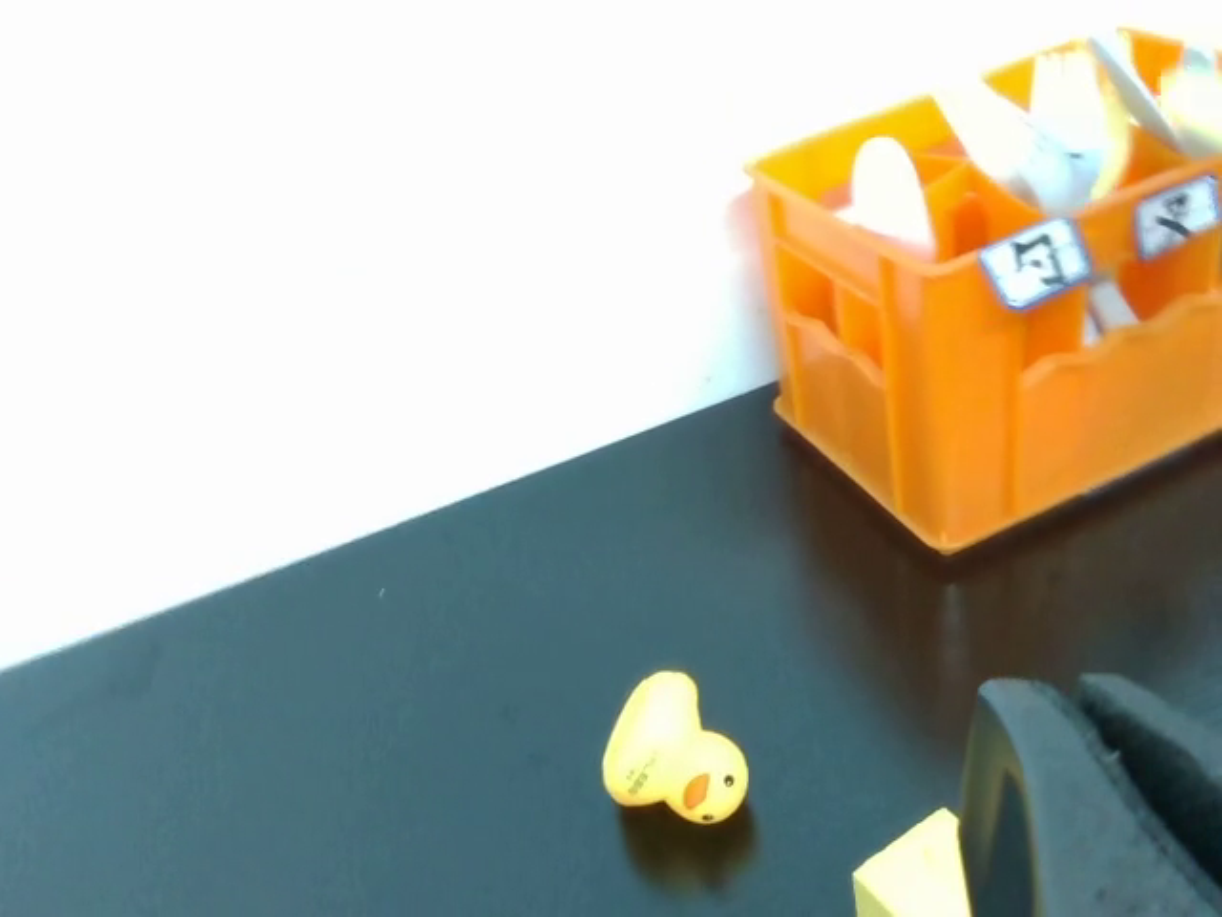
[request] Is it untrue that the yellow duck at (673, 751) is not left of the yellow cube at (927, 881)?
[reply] Yes.
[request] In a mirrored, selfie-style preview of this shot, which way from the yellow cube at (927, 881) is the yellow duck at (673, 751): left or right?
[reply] Right.
